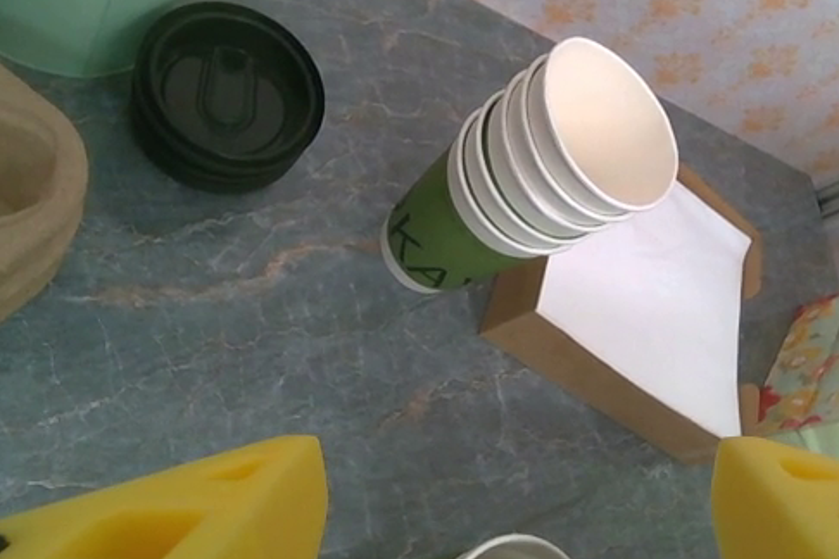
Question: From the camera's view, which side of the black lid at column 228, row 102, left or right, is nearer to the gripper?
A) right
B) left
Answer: A

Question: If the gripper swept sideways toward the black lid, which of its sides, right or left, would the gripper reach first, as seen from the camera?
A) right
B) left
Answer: A

